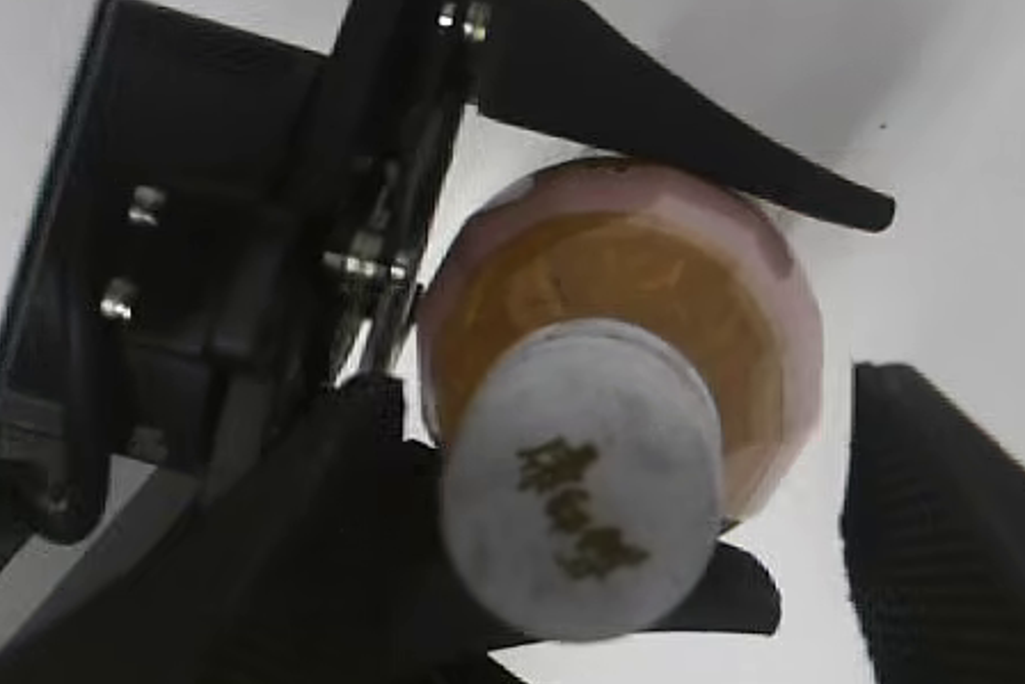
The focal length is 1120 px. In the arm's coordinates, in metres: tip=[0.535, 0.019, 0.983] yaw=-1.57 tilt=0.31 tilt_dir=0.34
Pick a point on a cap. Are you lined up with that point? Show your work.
Cap: pixel (582, 488)
Going straight down, the gripper lands at: (628, 452)
Offset right in the image ≈ -0.003 m
Offset up in the image ≈ 0.002 m
Image right, in the arm's axes = (cos(yaw), sin(yaw)) = (cos(-1.57), sin(-1.57)) = (0.001, -1.000)
Image up, in the arm's axes = (-sin(yaw), cos(yaw)) = (1.000, 0.001)
Move = offset right · image right + offset up · image up = -0.003 · (0.001, -1.000) + 0.002 · (1.000, 0.001) = (0.002, 0.003) m
Target = tip + move = (0.535, 0.019) + (0.002, 0.003) = (0.537, 0.022) m
Distance to move = √(0.002² + 0.003²) = 0.004 m
Lined up (within 0.02 m)? 0.004 < 0.02, so yes
